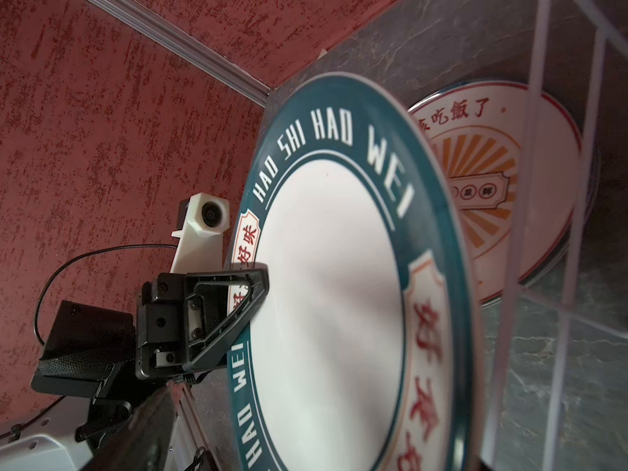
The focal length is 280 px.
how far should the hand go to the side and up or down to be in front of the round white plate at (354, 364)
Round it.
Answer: Move 1 in to the right and 0 in up.
